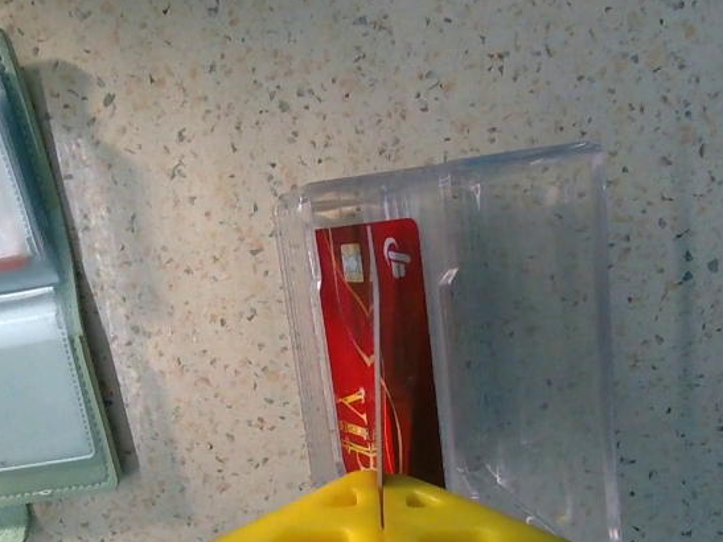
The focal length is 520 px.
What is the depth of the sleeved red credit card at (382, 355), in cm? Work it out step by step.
Actual size: about 2.1 cm
Opposite edges: (329, 361), (429, 350)
Size in pixels = sqrt((429 - 329)^2 + (361 - 350)^2) = 101 px
Depth = focal length * actual size / size in pixels = 520 * 2.1 / 101 = 10.8 cm
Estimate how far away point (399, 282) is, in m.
0.11
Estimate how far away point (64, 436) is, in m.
0.18
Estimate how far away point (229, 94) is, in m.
0.17
